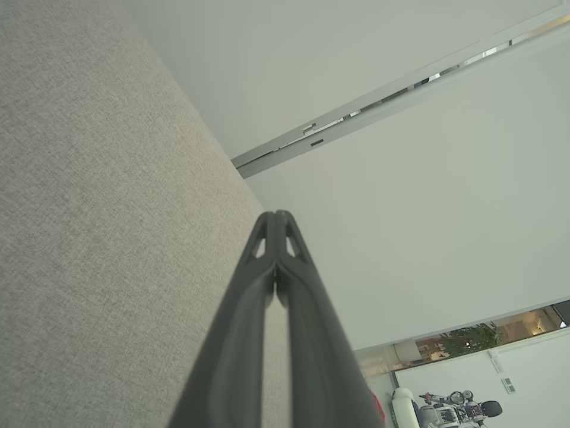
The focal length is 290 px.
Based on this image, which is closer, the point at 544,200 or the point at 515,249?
the point at 544,200

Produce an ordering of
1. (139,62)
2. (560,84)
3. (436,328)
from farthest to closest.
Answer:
(436,328)
(560,84)
(139,62)

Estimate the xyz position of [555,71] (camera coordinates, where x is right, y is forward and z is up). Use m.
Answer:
(0.631, 0.678, 0.332)

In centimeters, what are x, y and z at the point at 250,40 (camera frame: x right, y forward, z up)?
(-7.6, 61.7, 38.3)

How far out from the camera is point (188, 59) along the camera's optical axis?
63.3 cm

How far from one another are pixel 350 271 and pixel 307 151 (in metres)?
0.513

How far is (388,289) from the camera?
114.7 cm

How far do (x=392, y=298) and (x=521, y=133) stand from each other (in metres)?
0.703

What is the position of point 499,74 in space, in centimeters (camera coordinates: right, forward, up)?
(50.0, 68.2, 32.5)

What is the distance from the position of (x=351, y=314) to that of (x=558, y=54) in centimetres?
103.9

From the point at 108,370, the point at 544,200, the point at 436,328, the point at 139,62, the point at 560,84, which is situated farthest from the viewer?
the point at 436,328

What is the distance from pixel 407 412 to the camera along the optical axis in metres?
3.034

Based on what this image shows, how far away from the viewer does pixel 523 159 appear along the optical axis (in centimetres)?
81.9

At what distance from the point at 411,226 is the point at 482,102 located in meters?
0.401

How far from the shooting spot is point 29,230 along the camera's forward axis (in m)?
0.148

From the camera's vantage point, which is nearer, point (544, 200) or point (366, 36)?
point (366, 36)

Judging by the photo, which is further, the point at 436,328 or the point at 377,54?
the point at 436,328

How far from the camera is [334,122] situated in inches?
29.39

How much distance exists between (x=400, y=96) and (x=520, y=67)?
27.1cm

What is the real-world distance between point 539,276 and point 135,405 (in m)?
1.389

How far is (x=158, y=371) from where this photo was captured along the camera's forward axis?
0.650 ft

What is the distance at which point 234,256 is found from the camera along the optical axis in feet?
1.126

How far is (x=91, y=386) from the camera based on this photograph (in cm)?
15.6
